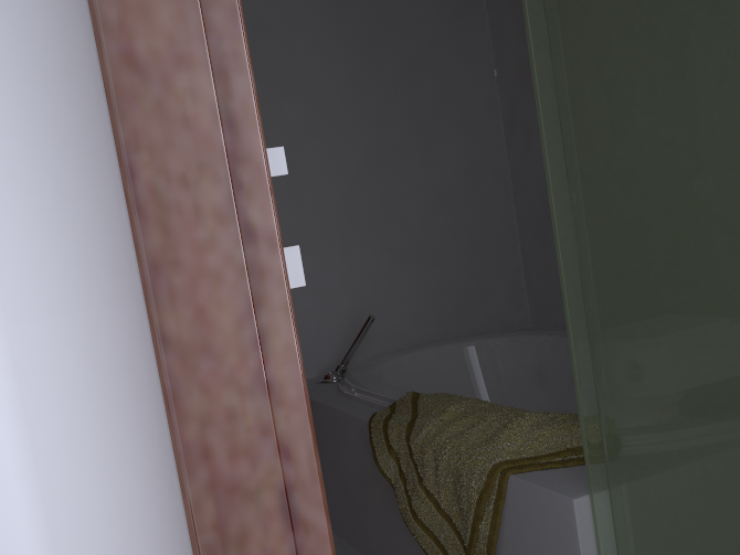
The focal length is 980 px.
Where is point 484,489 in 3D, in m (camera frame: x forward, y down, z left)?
(2.02, 0.44, -0.24)

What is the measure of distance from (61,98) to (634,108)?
1.13 m

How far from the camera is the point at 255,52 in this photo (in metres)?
3.35

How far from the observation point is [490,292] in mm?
3725

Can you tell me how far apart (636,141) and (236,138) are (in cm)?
109

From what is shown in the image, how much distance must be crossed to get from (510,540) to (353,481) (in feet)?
2.94

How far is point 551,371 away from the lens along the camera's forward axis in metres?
3.33

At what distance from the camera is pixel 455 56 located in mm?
3648

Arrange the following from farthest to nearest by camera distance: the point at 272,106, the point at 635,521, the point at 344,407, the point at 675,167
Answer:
the point at 272,106, the point at 344,407, the point at 635,521, the point at 675,167

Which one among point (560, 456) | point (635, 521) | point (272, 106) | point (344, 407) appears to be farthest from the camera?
point (272, 106)

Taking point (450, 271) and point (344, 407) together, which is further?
point (450, 271)

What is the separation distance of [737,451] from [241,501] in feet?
3.56

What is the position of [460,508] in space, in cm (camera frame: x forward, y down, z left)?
(216, 51, -20)

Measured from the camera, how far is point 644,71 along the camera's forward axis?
4.87 feet

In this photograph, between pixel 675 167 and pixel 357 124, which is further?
pixel 357 124

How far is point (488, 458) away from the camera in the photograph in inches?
80.3

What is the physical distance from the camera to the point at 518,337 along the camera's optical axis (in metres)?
3.43

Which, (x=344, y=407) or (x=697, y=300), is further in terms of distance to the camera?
(x=344, y=407)

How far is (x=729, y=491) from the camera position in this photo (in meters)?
1.47

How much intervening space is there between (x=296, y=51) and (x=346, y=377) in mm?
1145

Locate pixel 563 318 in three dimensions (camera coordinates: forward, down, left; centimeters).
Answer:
(358, 15, -71)

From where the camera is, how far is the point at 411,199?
3587 mm

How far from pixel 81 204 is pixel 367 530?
2379mm
